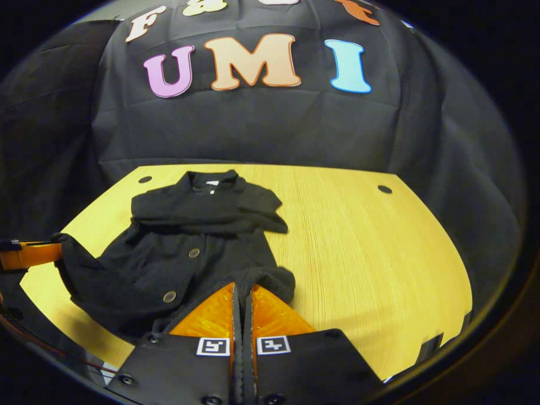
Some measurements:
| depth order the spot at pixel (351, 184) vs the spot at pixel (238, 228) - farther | the spot at pixel (351, 184) |
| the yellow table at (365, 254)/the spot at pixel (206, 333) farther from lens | the yellow table at (365, 254) |
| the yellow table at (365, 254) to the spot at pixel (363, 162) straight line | 0.548 meters |
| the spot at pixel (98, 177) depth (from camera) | 0.828 meters |
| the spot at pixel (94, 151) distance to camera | 0.760 meters |
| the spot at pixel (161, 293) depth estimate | 0.215 meters |
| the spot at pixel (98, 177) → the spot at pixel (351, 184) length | 1.301 meters |
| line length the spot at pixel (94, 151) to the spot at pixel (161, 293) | 1.137 meters |
